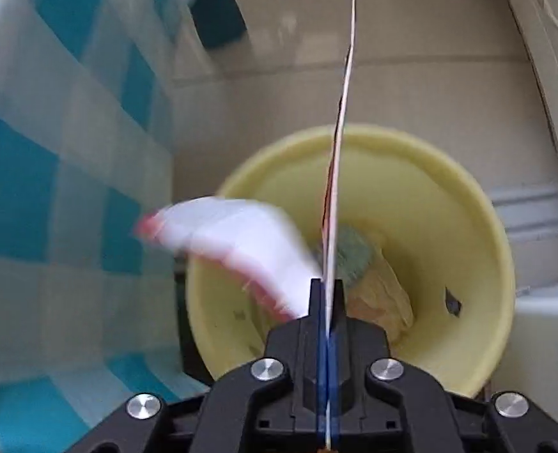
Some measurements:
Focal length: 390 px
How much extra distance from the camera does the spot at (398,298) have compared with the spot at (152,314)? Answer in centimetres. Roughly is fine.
7 centimeters.
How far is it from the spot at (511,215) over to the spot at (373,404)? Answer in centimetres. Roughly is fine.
50 centimeters.
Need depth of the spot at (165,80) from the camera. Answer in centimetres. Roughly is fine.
30 centimeters.
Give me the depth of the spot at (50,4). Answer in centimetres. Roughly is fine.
13 centimeters.
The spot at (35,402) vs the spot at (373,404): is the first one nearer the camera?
No.
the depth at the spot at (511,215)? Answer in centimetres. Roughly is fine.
47 centimeters.
